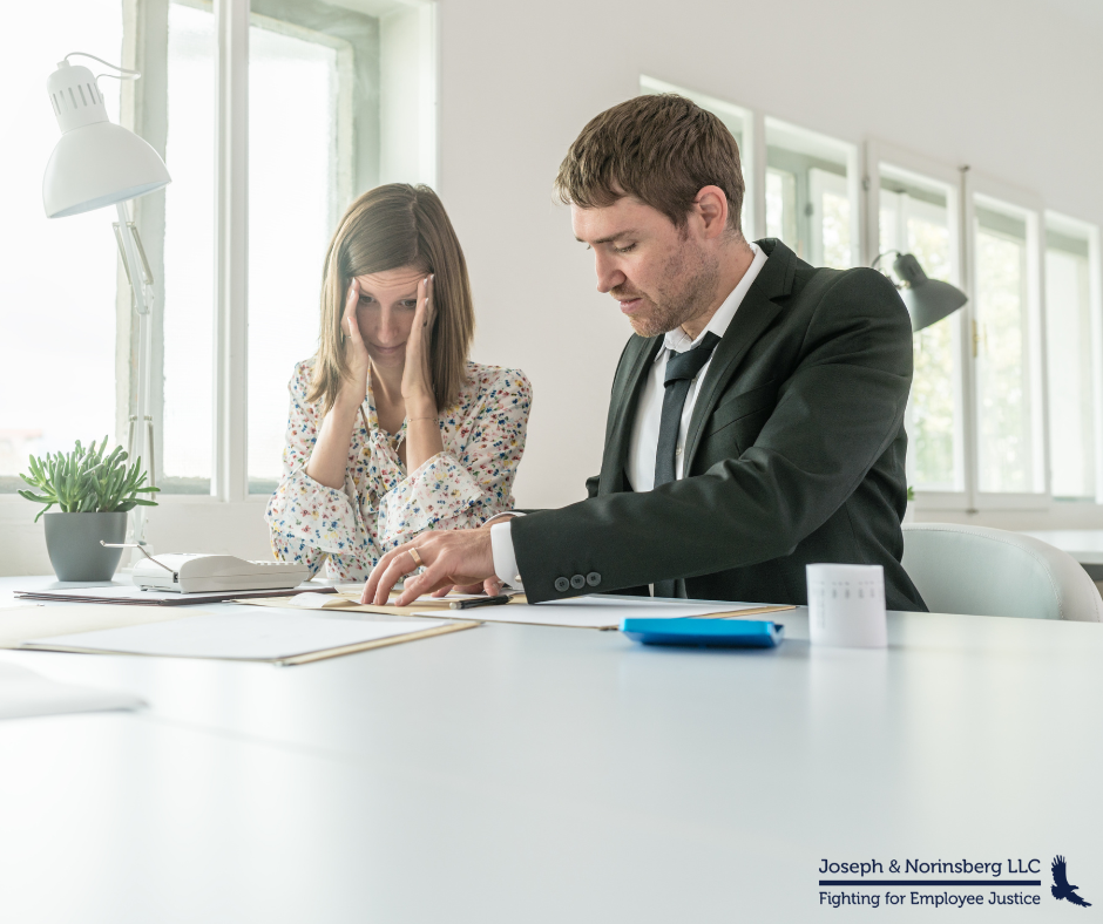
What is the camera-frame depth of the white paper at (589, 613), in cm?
100.2
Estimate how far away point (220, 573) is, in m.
1.265
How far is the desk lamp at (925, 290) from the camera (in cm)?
322.7
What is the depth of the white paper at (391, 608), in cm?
110.6
